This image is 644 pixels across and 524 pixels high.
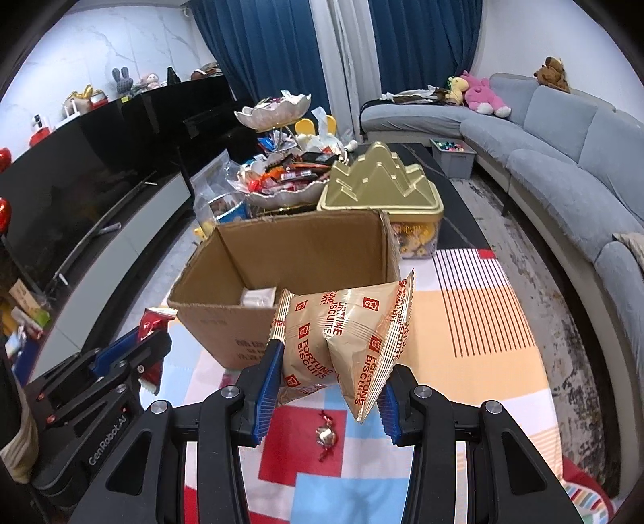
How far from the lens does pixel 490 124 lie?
1.129m

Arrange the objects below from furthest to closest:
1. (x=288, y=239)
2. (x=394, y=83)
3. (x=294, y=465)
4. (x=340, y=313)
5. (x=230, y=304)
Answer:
1. (x=394, y=83)
2. (x=230, y=304)
3. (x=288, y=239)
4. (x=294, y=465)
5. (x=340, y=313)

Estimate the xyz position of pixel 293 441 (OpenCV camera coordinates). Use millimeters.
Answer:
(-38, 193, 245)

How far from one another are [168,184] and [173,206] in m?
0.153

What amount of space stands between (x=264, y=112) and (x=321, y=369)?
55.3cm

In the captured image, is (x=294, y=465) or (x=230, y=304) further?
(x=230, y=304)

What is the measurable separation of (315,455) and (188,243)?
5.072 ft

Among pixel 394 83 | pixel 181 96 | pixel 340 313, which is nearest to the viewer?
pixel 340 313

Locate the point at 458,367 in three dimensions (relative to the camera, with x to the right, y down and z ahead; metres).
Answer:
(0.171, 0.116, 0.273)

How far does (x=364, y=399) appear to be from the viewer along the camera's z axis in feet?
0.279

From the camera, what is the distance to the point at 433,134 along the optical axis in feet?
4.847

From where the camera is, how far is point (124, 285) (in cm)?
101.4

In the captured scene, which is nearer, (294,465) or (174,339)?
(294,465)

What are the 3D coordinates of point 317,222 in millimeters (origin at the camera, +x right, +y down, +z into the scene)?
(-10, -68, 300)

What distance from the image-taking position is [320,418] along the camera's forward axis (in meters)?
0.263

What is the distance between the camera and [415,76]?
68.80 inches

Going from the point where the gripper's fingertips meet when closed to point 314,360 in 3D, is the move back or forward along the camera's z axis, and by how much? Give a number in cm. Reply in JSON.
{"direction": "back", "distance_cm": 3.2}

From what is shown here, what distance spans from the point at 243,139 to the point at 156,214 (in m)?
1.115

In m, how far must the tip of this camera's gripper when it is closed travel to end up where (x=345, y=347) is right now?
0.037

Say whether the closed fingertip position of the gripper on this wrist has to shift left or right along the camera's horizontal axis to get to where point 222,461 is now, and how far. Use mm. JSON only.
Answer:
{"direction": "left", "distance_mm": 27}

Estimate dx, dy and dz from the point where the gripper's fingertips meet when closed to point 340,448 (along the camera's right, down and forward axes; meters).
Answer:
(0.015, 0.157, 0.103)

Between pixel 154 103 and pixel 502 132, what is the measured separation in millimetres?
2320

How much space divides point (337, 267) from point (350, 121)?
7.851 ft

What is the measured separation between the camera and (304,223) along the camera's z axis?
11.96 inches

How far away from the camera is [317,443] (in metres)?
0.240

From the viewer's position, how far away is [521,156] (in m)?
0.754

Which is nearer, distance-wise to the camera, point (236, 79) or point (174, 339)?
point (174, 339)
